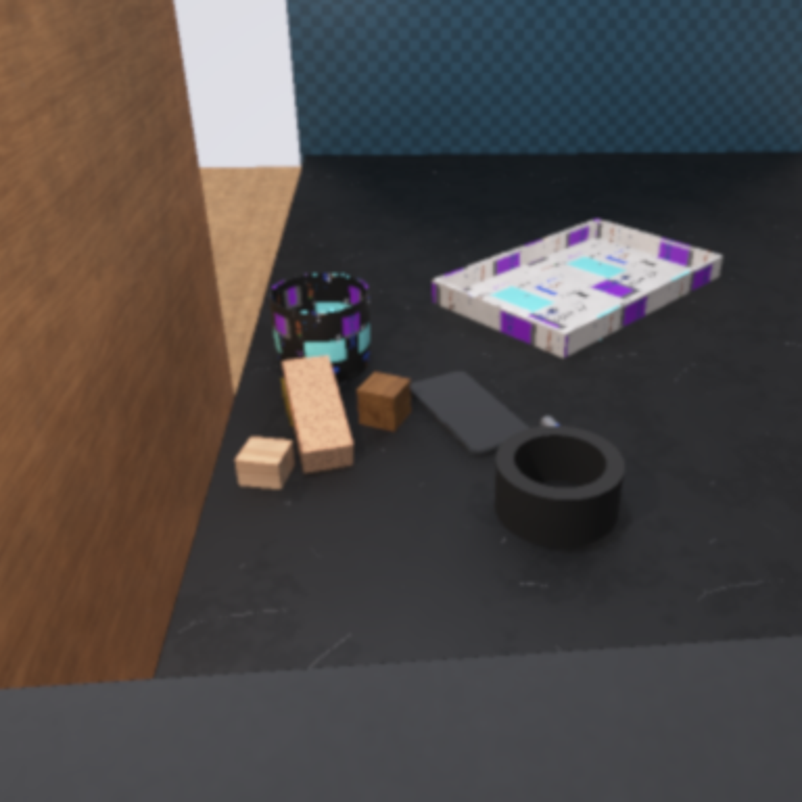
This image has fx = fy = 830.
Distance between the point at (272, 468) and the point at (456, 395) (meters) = 0.214
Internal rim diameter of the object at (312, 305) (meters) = 0.099
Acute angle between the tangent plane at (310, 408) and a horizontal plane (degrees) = 14
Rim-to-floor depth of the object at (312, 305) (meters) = 0.078
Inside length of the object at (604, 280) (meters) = 0.338
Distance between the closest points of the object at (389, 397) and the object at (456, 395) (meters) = 0.013
